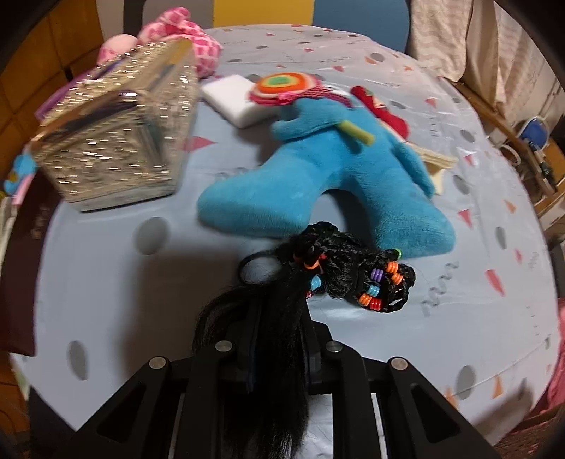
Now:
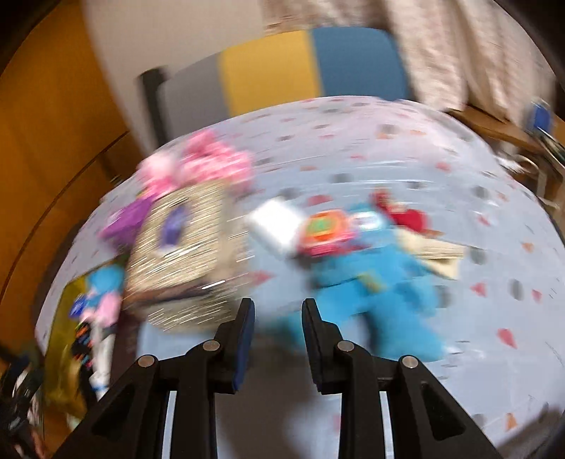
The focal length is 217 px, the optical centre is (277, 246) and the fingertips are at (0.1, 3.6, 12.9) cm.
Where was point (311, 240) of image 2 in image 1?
[271, 90]
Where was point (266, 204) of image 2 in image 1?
[228, 78]
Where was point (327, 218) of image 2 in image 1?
[292, 76]
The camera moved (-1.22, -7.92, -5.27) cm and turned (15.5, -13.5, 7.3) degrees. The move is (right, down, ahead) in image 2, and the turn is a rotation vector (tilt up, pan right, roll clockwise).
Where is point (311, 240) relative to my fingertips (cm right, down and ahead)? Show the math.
In image 1: (271, 90)
Lens distortion: too large to triangulate
Estimated depth ≈ 21.6 cm
Right of the camera = (x - centre x) · depth / focal length = (311 - 277) · 21.6 / 217 = 3.4 cm
Down from the camera = (y - centre y) · depth / focal length = (240 - 246) · 21.6 / 217 = -0.6 cm
Offset = (right, down, depth) - fingertips = (3.4, -0.6, 21.6) - (0.1, 3.6, 12.9) = (3.3, -4.2, 8.7) cm
Would the fingertips close on that exact spot? no
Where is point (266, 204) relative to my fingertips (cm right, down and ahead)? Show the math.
In image 1: (228, 78)
Lens distortion: too large to triangulate
Estimated depth ≈ 32.4 cm
Right of the camera = (x - centre x) · depth / focal length = (266 - 277) · 32.4 / 217 = -1.6 cm
Down from the camera = (y - centre y) · depth / focal length = (204 - 246) · 32.4 / 217 = -6.3 cm
Offset = (right, down, depth) - fingertips = (-1.6, -6.3, 32.4) - (0.1, 3.6, 12.9) = (-1.7, -9.9, 19.5) cm
Would the fingertips close on that exact spot? no
